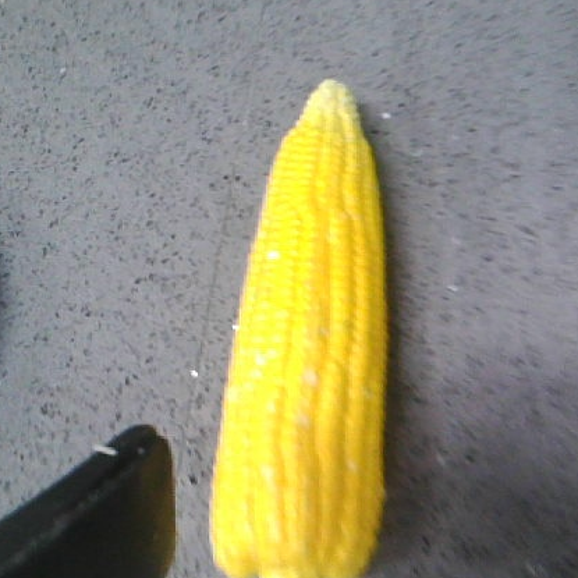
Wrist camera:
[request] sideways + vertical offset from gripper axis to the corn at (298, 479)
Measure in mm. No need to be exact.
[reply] 27 mm left, then 47 mm down
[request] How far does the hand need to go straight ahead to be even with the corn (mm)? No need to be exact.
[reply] approximately 61 mm
